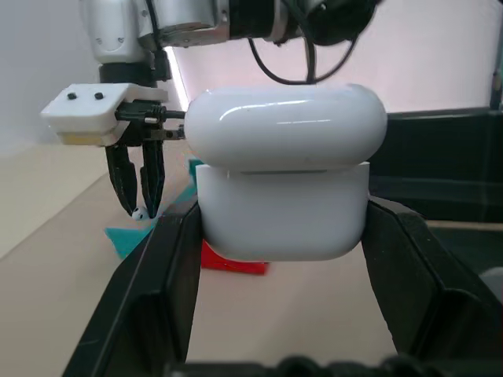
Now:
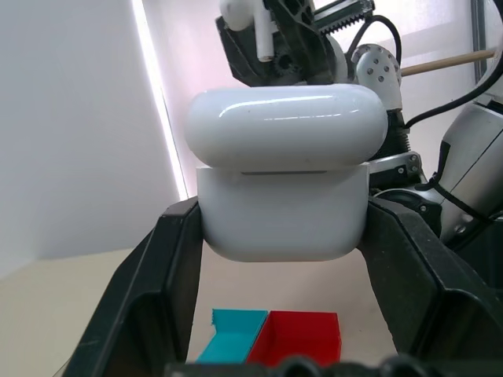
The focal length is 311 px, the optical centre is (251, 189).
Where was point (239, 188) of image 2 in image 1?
moved
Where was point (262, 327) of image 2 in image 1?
hidden
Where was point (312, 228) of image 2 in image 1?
moved
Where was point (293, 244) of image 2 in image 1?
moved
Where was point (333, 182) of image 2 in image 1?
moved
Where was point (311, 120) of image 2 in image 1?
moved
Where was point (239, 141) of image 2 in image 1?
moved
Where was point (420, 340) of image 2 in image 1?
on the gripper
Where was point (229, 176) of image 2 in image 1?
moved
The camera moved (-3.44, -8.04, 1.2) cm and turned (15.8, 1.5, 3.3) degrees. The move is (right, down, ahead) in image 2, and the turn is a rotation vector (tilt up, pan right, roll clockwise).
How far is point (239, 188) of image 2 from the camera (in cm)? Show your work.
Match in image 1: it moved, so can't triangulate
Depth by eye ≈ 8.7 cm
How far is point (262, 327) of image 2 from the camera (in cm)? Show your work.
Match in image 1: hidden, so can't triangulate
Depth by eye ≈ 30.9 cm
